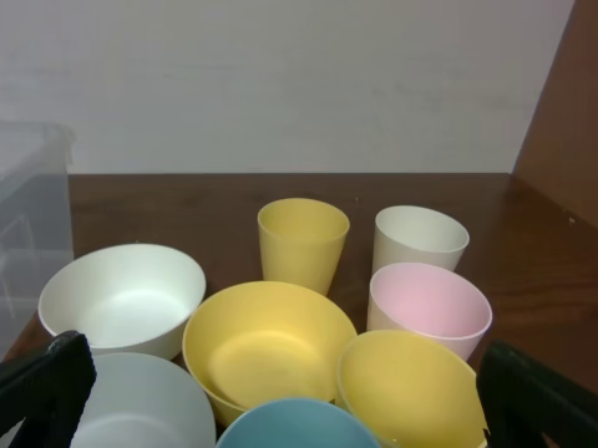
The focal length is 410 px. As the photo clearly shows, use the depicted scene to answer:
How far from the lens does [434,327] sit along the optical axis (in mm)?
314

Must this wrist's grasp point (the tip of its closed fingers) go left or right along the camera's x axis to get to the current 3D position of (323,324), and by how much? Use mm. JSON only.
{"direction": "right", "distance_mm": 23}

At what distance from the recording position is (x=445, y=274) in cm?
29.8

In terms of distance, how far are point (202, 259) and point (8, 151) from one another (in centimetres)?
20.1

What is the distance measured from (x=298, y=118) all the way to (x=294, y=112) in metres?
0.011

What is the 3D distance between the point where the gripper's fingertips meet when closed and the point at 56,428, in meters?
0.049

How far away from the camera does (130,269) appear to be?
1.139ft

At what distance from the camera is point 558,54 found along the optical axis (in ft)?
2.081

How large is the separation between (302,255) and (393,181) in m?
0.378

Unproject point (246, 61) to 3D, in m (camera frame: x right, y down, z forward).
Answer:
(-0.073, -0.223, 0.548)

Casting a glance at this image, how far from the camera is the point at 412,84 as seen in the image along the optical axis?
2.013 ft

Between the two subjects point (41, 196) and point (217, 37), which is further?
point (217, 37)

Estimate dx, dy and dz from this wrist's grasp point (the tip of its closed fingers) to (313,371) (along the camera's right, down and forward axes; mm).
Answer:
(16, 79, 216)

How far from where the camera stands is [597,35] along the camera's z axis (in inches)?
22.61

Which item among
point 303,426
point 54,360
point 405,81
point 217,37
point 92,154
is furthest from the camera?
point 405,81

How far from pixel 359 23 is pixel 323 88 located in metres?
0.099

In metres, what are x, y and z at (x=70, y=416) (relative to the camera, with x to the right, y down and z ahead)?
(-0.052, 0.044, 0.089)

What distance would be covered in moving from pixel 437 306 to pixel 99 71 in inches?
19.50

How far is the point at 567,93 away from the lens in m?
0.620

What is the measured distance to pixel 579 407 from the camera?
0.065 meters

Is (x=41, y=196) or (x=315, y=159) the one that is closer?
(x=41, y=196)

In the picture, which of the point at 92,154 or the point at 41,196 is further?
the point at 92,154

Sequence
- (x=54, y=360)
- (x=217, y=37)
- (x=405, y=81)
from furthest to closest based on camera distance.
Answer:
(x=405, y=81)
(x=217, y=37)
(x=54, y=360)

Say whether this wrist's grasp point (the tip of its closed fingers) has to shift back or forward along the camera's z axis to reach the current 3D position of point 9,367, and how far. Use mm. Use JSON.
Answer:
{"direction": "back", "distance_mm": 18}

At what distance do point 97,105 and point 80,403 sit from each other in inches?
21.04

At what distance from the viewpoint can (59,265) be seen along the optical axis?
1.216ft

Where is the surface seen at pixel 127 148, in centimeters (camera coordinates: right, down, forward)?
(-24.8, -10.9, 57.1)
